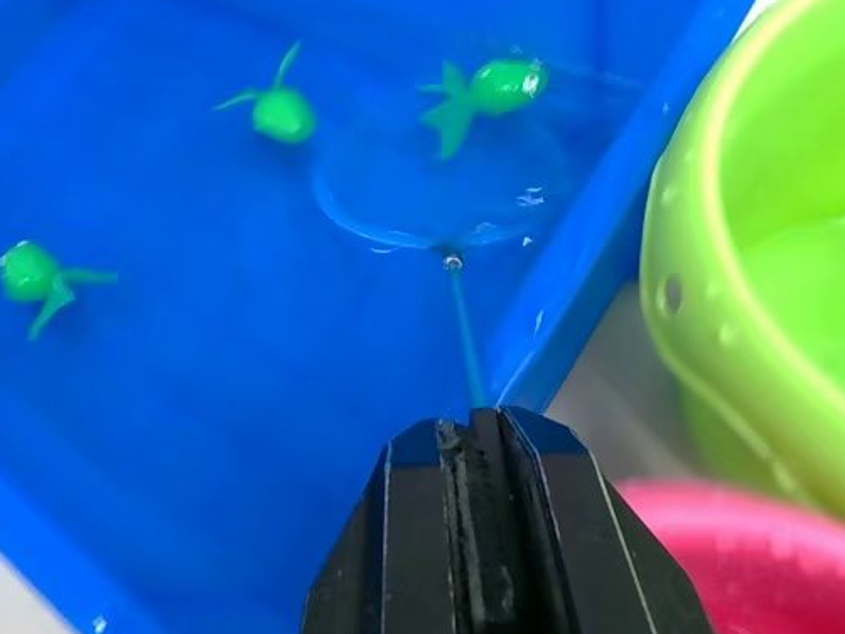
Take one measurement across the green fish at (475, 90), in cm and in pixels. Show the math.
Real size ≈ 3.4 cm
Edges: (428, 124), (518, 61)
Size in the image = √((518 − 428)² + (124 − 61)²) = 110 px
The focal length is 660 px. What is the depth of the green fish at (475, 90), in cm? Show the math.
Distance from the camera = focal length × real size / size in the image = 660 × 3.4 / 110 = 20.4 cm
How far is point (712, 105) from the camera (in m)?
0.12
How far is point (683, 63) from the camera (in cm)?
13.8
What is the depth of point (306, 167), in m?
0.22
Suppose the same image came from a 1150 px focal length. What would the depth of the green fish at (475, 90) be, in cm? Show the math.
Distance from the camera = focal length × real size / size in the image = 1150 × 3.4 / 110 = 35.5 cm
